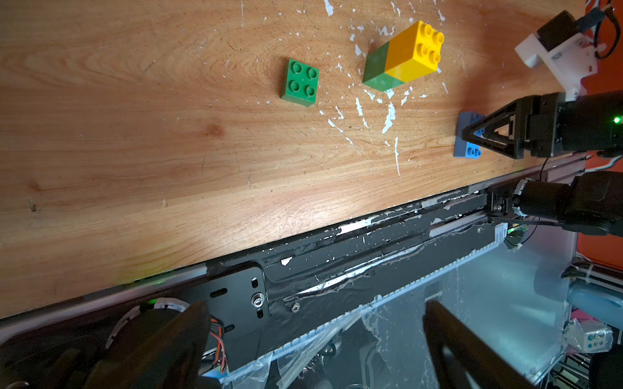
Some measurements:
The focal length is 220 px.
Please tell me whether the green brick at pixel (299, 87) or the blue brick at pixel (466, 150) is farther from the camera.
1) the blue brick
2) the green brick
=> 1
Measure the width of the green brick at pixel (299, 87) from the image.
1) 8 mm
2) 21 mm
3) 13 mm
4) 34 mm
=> 4
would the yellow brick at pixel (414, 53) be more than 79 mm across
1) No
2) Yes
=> 1
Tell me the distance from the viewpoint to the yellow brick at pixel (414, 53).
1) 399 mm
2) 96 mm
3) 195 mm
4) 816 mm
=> 3
